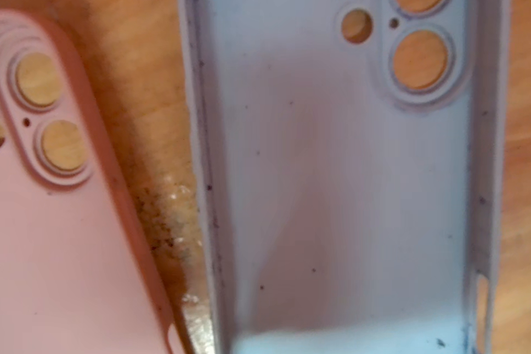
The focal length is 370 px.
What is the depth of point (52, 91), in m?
0.101
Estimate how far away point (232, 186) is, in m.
0.100
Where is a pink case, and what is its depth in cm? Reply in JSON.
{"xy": [9, 248], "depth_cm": 10.8}
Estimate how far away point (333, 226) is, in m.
0.101
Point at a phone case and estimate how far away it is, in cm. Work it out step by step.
Pixel: (349, 166)
Edges: (198, 192), (500, 192)
Apparent size = 500 − 198 = 302 px
Actual size ≈ 7.6 cm
Distance = focal length × actual size / apparent size = 370 × 7.6 / 302 = 9.3 cm
